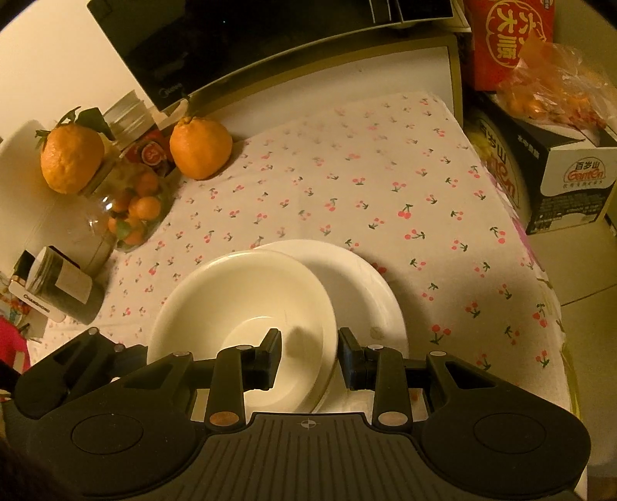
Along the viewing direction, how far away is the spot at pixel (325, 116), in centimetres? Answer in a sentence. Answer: The spot at pixel (325, 116) has a depth from the camera of 39.2 cm.
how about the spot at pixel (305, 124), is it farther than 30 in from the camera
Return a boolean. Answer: False
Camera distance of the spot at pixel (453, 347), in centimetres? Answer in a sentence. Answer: Relative to the camera, the spot at pixel (453, 347) sits at a depth of 17.6 cm.
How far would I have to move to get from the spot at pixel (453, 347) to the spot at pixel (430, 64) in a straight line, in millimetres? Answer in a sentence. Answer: In the real scene, the spot at pixel (453, 347) and the spot at pixel (430, 64) are separated by 411 mm, point to point.
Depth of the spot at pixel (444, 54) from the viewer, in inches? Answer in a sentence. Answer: Looking through the camera, the spot at pixel (444, 54) is about 12.4 in away.
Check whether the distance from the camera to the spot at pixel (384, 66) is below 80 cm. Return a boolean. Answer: True
